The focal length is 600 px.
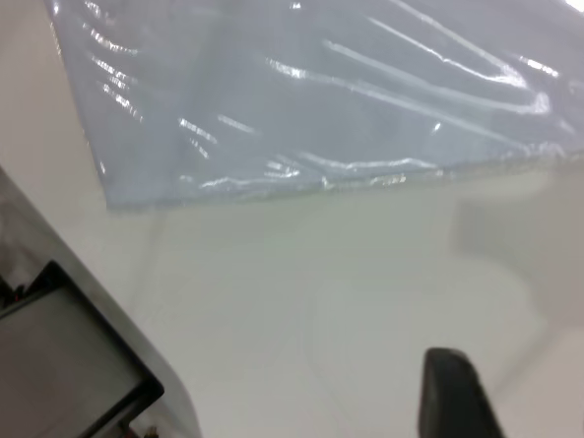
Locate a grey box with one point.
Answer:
(59,370)

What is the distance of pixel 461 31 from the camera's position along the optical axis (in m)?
0.186

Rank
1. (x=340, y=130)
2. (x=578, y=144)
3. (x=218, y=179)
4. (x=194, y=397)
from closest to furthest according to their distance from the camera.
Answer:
(x=578, y=144)
(x=340, y=130)
(x=218, y=179)
(x=194, y=397)

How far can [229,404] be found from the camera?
0.922 feet

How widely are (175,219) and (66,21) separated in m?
0.092

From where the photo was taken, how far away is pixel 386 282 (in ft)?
0.742

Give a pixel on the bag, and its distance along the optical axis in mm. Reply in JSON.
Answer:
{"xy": [325, 85], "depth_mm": 210}

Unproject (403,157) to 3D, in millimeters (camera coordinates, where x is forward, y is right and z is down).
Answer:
(207, 38, -21)

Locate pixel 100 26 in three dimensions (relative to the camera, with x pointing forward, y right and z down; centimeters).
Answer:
(24.1, -7.6, -7.7)

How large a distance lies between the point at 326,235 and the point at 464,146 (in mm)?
62

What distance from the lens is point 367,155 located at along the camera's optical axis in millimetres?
212

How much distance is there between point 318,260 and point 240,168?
1.87 inches

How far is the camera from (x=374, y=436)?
25.2 cm

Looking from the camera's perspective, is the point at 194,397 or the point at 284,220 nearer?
the point at 284,220

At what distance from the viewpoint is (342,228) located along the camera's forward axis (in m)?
0.226

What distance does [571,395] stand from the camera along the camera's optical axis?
0.211m

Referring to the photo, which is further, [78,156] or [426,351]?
[78,156]

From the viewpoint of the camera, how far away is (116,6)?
0.235 m

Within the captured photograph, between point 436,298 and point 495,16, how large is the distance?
9.8 cm
